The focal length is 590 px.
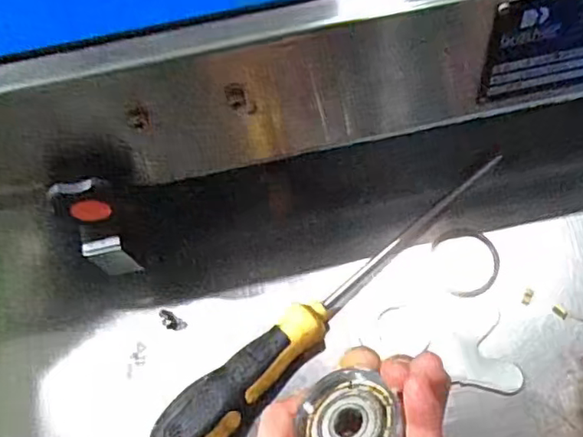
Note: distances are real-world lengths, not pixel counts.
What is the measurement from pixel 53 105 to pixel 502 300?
0.271 metres

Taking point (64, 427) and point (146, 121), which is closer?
point (64, 427)

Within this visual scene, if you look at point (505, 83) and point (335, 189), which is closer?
point (505, 83)

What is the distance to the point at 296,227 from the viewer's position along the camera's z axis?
1.244 feet

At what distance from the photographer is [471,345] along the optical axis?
12.42 inches

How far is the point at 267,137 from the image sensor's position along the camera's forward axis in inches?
15.33

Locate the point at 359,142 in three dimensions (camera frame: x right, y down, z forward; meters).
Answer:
(0.044, -0.048, 0.383)

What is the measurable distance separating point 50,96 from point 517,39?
0.246 meters

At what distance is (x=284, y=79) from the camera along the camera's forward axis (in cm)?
39.5

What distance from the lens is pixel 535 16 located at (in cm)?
24.1

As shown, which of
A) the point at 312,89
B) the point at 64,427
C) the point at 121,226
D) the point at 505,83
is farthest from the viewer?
the point at 312,89

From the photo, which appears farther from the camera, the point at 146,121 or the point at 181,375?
the point at 146,121

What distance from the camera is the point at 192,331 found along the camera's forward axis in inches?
13.66

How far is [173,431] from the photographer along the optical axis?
29.3 centimetres

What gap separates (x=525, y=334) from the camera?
31.4cm

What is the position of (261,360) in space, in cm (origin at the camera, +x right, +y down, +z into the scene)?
(-1.5, 7.4, 30.8)

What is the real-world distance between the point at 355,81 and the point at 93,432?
26.8cm

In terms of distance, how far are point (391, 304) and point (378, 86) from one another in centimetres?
15.8

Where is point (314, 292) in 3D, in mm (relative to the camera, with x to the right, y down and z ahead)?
(14, 44, 352)

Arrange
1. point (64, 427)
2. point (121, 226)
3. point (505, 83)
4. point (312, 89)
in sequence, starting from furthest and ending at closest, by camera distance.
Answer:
1. point (312, 89)
2. point (121, 226)
3. point (64, 427)
4. point (505, 83)

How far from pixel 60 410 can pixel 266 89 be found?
0.730 feet

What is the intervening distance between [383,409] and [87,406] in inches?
6.60

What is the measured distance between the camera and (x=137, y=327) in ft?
1.133
